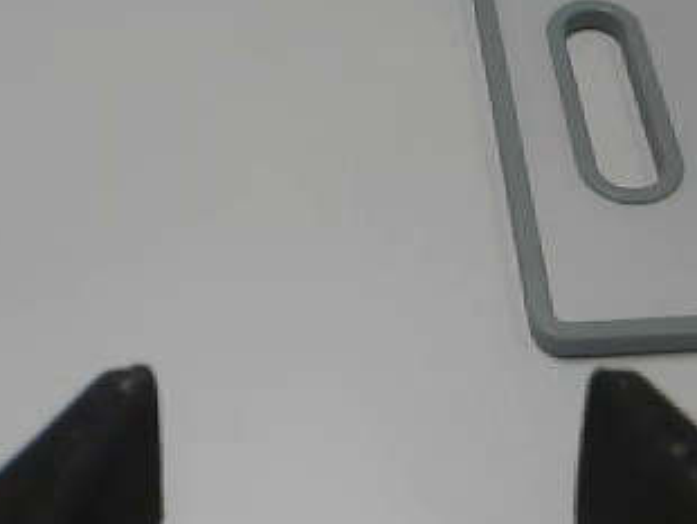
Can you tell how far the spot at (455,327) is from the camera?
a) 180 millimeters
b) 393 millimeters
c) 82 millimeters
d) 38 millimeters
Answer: b) 393 millimeters
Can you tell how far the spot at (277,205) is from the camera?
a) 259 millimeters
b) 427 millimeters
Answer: b) 427 millimeters
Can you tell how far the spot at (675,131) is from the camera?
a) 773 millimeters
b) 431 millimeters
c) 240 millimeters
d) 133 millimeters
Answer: b) 431 millimeters
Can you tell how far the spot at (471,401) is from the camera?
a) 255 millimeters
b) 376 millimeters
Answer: b) 376 millimeters
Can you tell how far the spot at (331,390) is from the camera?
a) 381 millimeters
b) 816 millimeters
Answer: a) 381 millimeters
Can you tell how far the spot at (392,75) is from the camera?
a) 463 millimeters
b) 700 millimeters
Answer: a) 463 millimeters
